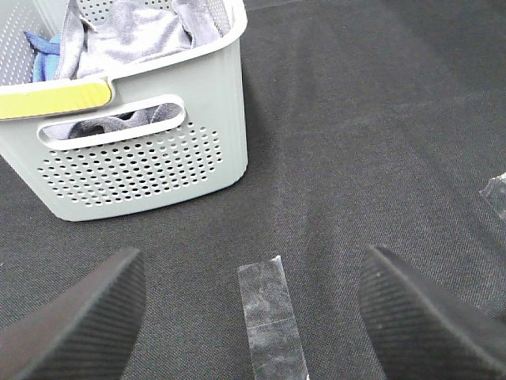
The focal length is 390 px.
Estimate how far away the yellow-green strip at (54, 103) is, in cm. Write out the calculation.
True span ≈ 2.0 cm
Edge pixels: (53, 87), (56, 113)
Span in the image = √((56 - 53)² + (113 - 87)²) = 26 px
Distance = focal length × true span / span in the image = 390 × 2.0 / 26 = 30.0 cm
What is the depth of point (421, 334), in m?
0.084
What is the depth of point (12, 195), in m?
0.473
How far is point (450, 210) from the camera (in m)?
0.414
